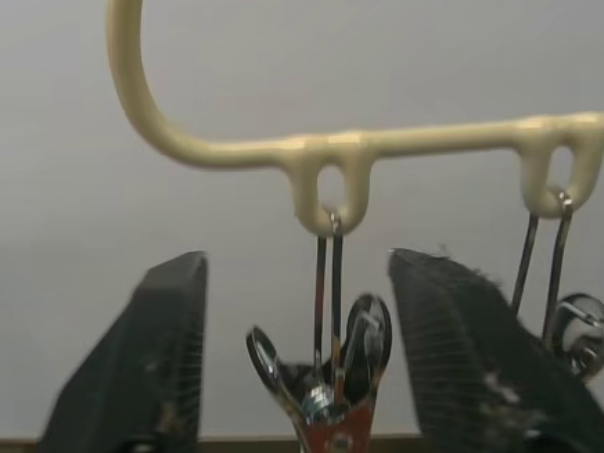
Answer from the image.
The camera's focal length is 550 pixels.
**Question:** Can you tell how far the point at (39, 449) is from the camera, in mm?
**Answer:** approx. 60 mm

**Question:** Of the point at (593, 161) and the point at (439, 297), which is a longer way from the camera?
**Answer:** the point at (593, 161)

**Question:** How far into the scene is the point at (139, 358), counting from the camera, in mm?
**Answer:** approx. 67 mm

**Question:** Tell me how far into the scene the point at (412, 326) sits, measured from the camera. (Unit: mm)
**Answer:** approx. 92 mm

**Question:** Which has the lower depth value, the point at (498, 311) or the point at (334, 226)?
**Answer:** the point at (498, 311)

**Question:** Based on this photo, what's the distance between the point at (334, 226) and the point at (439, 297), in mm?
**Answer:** approx. 62 mm

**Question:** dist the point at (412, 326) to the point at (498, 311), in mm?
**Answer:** approx. 17 mm

